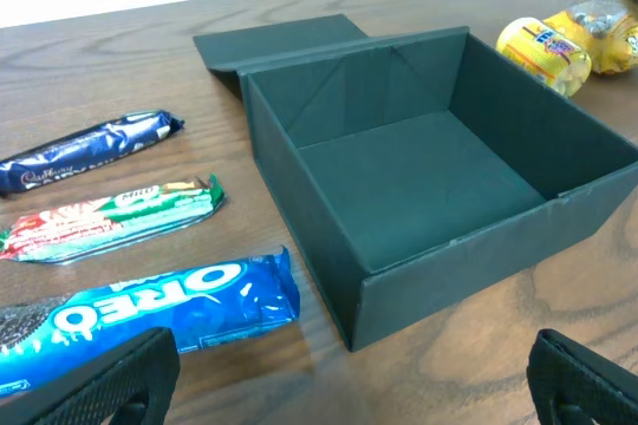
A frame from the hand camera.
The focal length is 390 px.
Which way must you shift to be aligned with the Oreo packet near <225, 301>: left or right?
left
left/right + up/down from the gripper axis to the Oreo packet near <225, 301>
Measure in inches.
left 2.5 in, down 2.2 in
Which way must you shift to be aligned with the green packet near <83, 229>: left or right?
left
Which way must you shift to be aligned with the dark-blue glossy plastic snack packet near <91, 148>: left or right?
left
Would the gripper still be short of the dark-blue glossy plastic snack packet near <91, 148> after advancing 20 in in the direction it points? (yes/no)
no
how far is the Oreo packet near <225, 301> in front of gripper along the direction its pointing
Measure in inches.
~3.4 in
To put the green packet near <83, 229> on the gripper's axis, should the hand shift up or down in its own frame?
down
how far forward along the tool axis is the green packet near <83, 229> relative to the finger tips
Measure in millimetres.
~137 mm
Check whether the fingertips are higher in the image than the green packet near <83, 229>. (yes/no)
no
